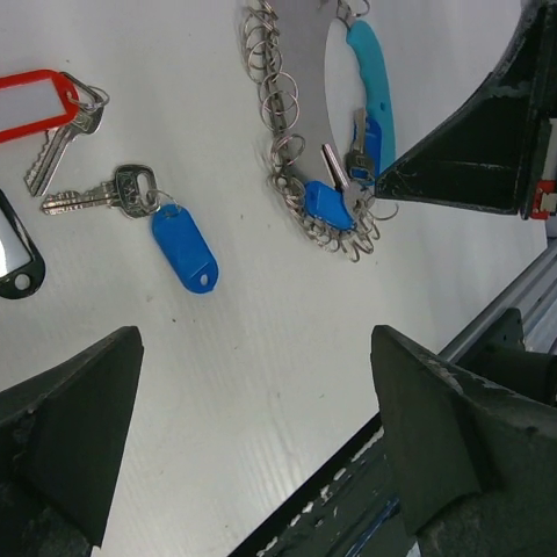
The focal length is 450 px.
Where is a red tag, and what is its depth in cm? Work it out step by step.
Location: (2, 109)
Endpoints: (5, 77), (18, 137)
Apparent size = √((18 − 5)² + (137 − 77)²) = 61 px
Real size ≈ 2.2 cm
Depth = focal length × real size / apparent size = 450 × 2.2 / 61 = 16.2 cm
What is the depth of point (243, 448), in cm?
25.1
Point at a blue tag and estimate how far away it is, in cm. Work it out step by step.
Location: (180, 240)
Endpoints: (161, 207), (209, 292)
Apparent size = √((209 − 161)² + (292 − 207)²) = 98 px
Real size ≈ 4.9 cm
Depth = focal length × real size / apparent size = 450 × 4.9 / 98 = 22.5 cm
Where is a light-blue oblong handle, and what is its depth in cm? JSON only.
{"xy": [361, 37], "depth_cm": 31.2}
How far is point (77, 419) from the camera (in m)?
0.096
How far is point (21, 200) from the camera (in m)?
0.176
